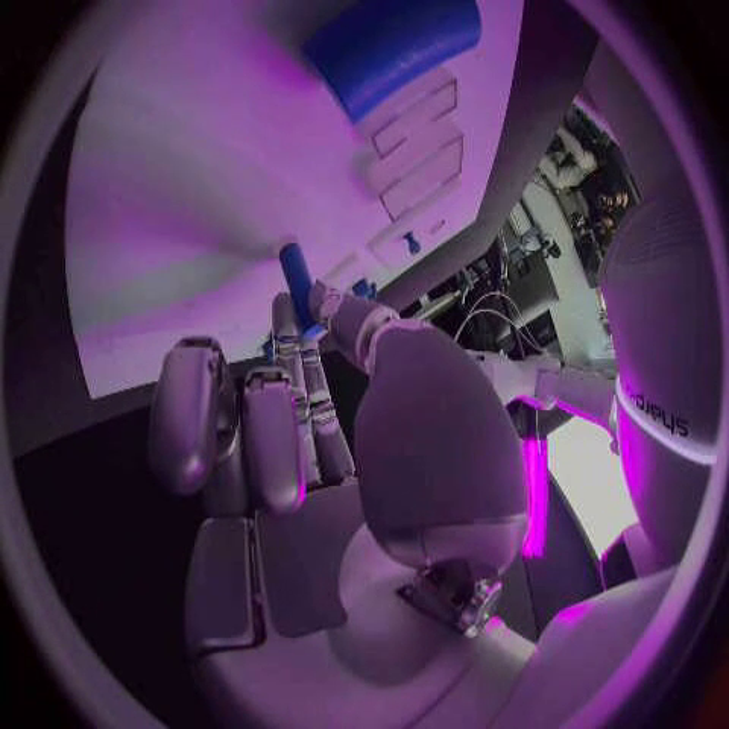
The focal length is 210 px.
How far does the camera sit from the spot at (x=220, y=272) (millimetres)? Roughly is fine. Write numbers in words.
one hundred eighteen millimetres
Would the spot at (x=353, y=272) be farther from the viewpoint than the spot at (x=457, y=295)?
no
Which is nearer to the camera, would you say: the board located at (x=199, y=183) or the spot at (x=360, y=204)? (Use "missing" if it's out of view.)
the board located at (x=199, y=183)
